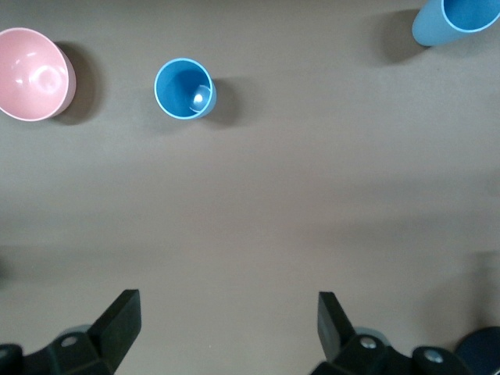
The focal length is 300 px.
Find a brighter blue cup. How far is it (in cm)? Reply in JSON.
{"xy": [184, 87], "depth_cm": 47.8}
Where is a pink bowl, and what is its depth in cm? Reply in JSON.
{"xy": [37, 73], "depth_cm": 49.6}
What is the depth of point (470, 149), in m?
0.50
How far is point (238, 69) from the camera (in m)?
0.49
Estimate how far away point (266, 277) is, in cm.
56.1
